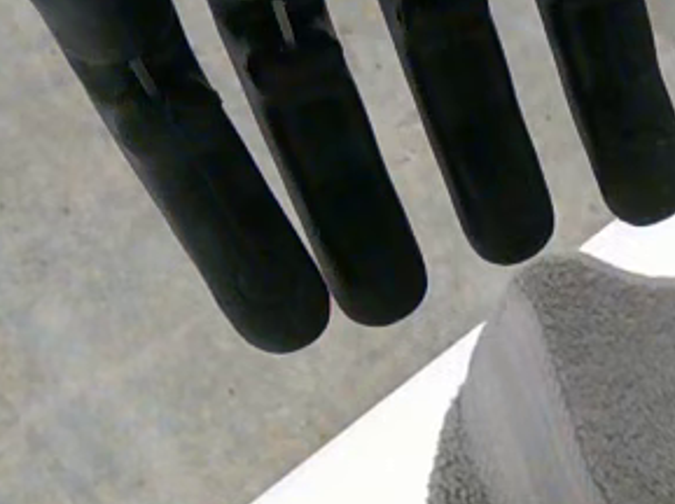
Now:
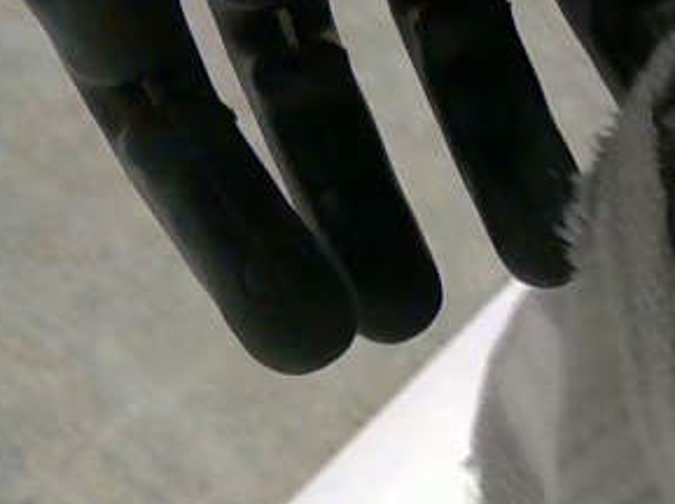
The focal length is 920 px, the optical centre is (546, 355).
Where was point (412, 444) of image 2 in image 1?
[377, 463]
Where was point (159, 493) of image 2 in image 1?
[88, 487]
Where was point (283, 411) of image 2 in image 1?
[242, 411]
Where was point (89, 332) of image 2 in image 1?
[32, 294]
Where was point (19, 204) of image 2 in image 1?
out of view
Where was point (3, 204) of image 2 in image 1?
out of view
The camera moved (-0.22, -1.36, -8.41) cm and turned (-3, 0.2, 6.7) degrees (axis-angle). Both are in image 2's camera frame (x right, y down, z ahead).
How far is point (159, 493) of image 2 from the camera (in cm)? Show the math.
Same point in image 1: (88, 487)
Lens distortion: small
Corrected for the turn = (88, 487) rotated by (3, -0.2, -6.7) degrees = (103, 491)
Parallax in x = 103 - 159 = -56 px
Pixels from centre = 103 - 546 = -443 px
Depth = (focal length * move right - pixels from centre * move ahead) / parallax = (920 * (-0.22) - (-443) * (-8.41)) / (-56) = (-202.4 - 3725.63) / (-56) = -3928.03 / (-56) = 70.1 cm
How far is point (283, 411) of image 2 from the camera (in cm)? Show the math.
Same point in image 1: (242, 411)
Lens distortion: small
Corrected for the turn = (242, 411) rotated by (3, -0.2, -6.7) degrees = (245, 398)
Parallax in x = 245 - 283 = -38 px
Pixels from centre = 245 - 546 = -301 px
Depth = (focal length * move right - pixels from centre * move ahead) / parallax = (920 * (-0.22) - (-301) * (-8.41)) / (-38) = (-202.4 - 2531.41) / (-38) = -2733.81 / (-38) = 71.9 cm
